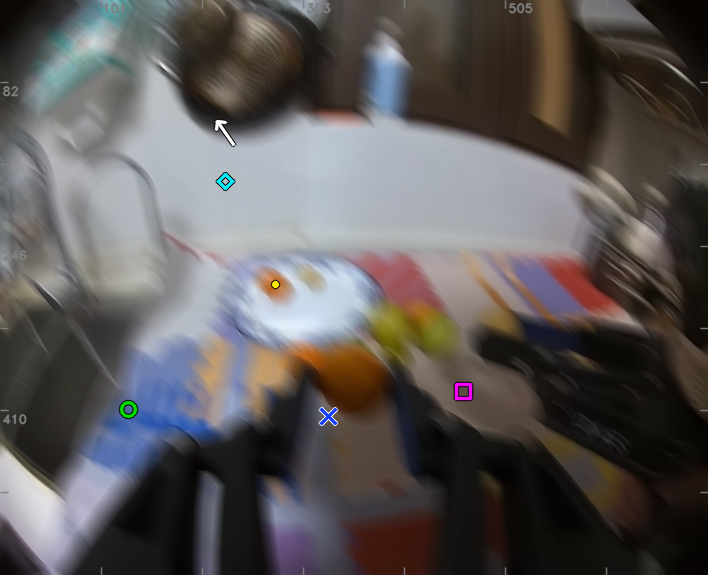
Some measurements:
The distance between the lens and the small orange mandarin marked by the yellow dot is 36.4 cm.
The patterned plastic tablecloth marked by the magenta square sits 26.8 cm from the camera.
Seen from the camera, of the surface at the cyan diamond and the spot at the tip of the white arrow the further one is the surface at the cyan diamond.
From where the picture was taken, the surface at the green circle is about 22.1 cm away.
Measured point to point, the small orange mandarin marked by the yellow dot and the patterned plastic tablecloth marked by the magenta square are 27.5 cm apart.
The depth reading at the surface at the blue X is 24.1 cm.
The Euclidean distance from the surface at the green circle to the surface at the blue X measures 24.2 cm.
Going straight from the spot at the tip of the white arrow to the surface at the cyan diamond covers 10.6 cm.
